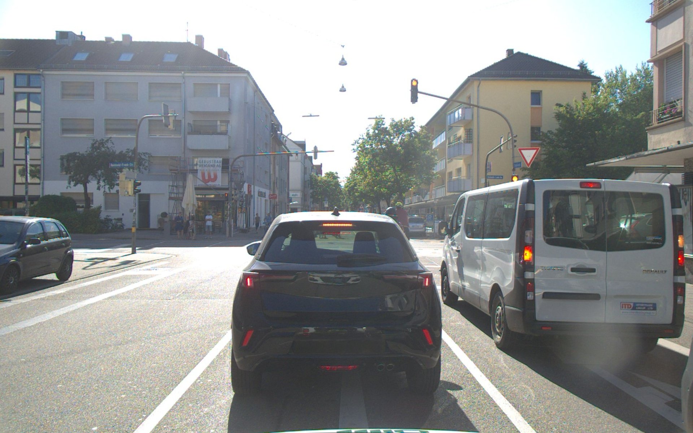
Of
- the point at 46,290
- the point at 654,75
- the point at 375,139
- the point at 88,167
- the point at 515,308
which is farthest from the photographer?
the point at 375,139

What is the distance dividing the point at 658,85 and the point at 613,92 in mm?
36537

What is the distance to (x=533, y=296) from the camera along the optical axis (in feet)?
20.4

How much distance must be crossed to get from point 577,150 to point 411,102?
22.5 m

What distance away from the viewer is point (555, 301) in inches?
248

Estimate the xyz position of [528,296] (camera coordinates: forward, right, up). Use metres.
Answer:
(6.17, 1.87, -0.84)

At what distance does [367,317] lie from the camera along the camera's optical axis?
14.8 feet

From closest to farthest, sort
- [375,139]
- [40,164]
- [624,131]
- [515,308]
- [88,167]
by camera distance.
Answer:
[515,308] → [88,167] → [624,131] → [40,164] → [375,139]

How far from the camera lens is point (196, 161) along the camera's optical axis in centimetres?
5006

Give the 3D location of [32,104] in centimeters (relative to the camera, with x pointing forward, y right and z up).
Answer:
(4919, -2697, 878)

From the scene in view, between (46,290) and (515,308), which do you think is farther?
(46,290)

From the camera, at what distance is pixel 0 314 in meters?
9.22

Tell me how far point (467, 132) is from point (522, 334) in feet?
148

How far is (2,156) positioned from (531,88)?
141 ft

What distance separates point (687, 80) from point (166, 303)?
12760 millimetres

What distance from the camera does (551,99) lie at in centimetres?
4725

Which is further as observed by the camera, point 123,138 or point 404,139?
point 404,139

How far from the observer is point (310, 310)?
14.7 ft

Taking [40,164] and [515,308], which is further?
[40,164]

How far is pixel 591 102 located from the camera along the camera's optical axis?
39.4 meters

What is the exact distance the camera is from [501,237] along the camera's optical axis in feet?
23.2

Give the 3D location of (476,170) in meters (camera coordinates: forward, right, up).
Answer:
(47.16, 10.10, 3.27)

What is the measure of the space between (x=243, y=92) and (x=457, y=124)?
1833 centimetres
